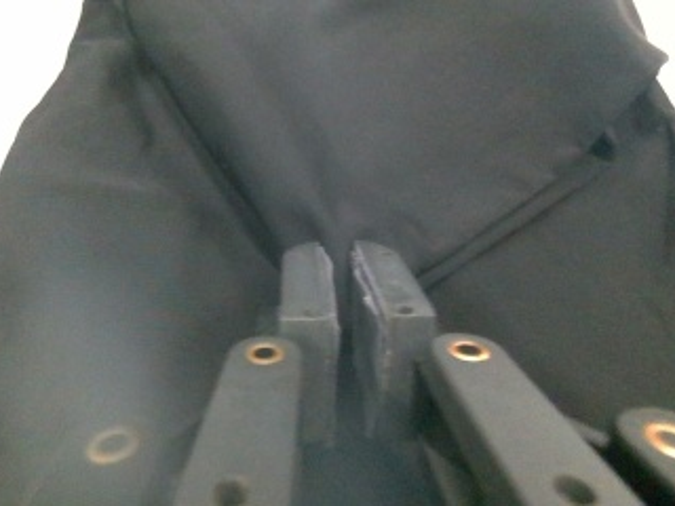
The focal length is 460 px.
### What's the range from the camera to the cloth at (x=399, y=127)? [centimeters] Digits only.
13.0

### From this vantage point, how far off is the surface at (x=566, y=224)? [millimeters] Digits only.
116

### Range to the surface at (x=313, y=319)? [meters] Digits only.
0.077

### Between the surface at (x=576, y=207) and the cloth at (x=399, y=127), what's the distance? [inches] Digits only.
1.9

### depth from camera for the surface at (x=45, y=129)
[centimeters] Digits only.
11.2

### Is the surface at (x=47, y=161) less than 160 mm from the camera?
Yes

